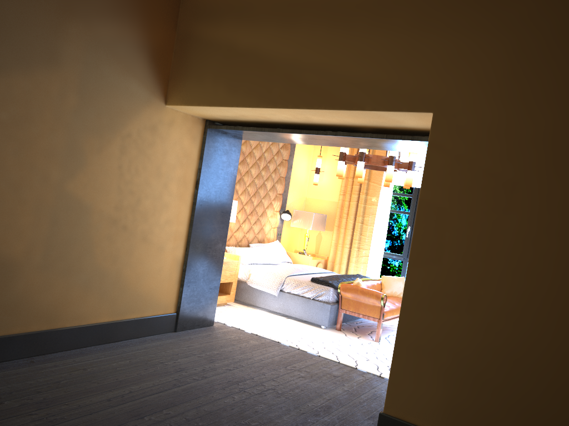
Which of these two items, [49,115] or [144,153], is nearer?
[49,115]

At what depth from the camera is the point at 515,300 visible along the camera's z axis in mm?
2879

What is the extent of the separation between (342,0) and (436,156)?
54.9 inches

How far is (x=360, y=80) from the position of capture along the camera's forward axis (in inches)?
138

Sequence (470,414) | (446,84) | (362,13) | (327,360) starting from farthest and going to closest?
(327,360) → (362,13) → (446,84) → (470,414)

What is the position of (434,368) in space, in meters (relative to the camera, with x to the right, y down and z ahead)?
(0.95, 0.91, 3.11)

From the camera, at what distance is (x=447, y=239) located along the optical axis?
3.11 meters

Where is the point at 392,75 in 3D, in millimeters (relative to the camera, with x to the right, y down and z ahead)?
(739, -1012, 3371)

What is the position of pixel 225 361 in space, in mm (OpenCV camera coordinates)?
(-524, 1236, 4402)

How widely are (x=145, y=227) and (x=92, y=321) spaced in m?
0.94

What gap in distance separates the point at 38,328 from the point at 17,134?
58.5 inches

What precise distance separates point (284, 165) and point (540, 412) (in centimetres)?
608

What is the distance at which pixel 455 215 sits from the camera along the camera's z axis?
122 inches

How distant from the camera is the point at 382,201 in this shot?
8269 millimetres

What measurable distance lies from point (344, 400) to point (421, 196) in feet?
5.83

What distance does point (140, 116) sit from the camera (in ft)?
14.2

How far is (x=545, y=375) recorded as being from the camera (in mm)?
2776

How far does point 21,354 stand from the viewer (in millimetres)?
3710

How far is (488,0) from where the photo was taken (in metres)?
3.06

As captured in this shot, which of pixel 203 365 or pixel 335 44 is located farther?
pixel 203 365

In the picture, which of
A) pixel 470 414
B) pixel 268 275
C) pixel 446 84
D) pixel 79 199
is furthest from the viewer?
pixel 268 275

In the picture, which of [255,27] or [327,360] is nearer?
[255,27]

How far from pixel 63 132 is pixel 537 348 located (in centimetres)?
355
